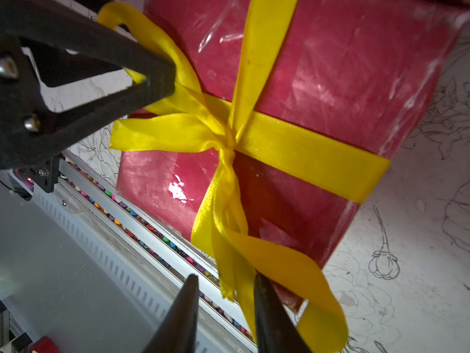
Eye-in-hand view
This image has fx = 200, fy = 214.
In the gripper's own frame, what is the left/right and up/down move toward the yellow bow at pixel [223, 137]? Move 0.2 centimetres to the left and 5.9 centimetres up.
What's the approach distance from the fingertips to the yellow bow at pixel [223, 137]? Still 3.0 centimetres.
